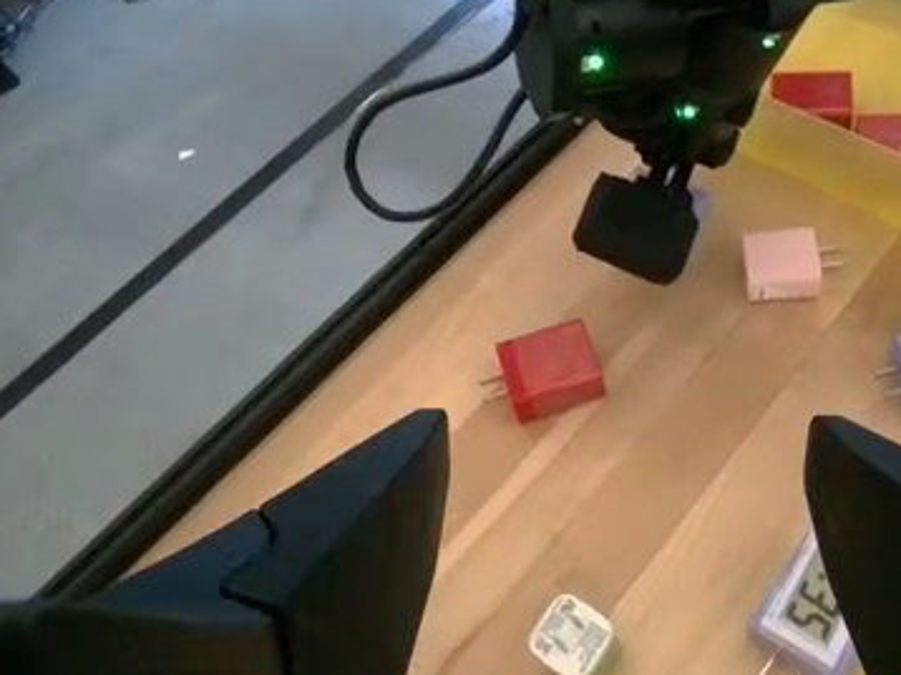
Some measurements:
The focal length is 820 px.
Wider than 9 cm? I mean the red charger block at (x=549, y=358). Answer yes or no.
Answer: No
